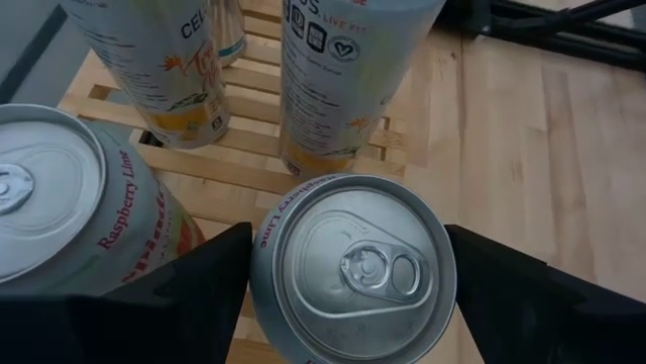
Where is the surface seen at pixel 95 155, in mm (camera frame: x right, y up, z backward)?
(-70, 9, -99)

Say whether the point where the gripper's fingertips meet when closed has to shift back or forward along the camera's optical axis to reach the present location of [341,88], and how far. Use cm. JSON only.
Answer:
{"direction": "forward", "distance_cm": 1.9}

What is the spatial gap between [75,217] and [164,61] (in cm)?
8.4

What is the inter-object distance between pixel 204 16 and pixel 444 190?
1.200 ft

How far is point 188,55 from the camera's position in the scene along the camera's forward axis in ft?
0.496

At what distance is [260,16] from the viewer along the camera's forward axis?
0.917 feet

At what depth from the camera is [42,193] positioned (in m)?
0.091

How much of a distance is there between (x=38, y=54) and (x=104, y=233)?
182.8 centimetres

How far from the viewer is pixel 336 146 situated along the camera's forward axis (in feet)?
0.566

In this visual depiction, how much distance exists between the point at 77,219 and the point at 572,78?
69.1 cm

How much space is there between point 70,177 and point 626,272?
1.926ft

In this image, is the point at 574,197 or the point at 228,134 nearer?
the point at 228,134

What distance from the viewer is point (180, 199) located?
0.709 ft

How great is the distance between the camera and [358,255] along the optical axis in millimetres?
92

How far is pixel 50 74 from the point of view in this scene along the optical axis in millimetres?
1352

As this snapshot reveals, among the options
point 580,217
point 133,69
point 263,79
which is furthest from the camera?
point 580,217

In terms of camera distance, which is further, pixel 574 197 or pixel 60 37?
pixel 60 37

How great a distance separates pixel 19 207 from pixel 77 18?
8.0 cm

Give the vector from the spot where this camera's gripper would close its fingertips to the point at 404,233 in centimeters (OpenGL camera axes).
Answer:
(1.4, 0.5, 1.2)

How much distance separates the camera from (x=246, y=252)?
0.308 feet

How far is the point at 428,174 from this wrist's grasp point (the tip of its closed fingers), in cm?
35.6

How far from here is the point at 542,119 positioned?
502mm

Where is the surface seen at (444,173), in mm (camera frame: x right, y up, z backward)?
(163, 16, -444)

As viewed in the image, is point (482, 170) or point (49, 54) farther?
point (49, 54)

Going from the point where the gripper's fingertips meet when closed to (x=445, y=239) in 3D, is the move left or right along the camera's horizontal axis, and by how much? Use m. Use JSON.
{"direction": "right", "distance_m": 0.026}

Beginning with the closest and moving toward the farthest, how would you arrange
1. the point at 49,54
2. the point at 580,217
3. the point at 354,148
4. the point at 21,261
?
the point at 21,261, the point at 354,148, the point at 580,217, the point at 49,54

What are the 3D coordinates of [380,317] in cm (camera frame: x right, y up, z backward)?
(1.5, -3.6, -8.8)
